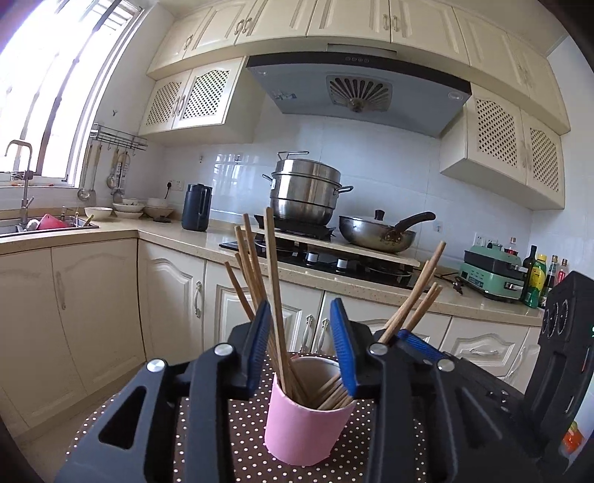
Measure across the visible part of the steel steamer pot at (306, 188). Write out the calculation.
True size ≈ 27.9 cm
Opposite edges: (274, 170), (332, 211)
Size in the image = √((332 - 274)² + (211 - 170)²) = 71 px
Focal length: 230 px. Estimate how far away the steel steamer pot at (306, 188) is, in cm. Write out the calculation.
Depth = focal length · true size / size in the image = 230 · 27.9 / 71 = 90.4 cm
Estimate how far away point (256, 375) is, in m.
0.077
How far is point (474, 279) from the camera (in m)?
0.741
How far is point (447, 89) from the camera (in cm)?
54.4
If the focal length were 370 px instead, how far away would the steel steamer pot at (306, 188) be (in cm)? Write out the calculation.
Depth = focal length · true size / size in the image = 370 · 27.9 / 71 = 145.4 cm
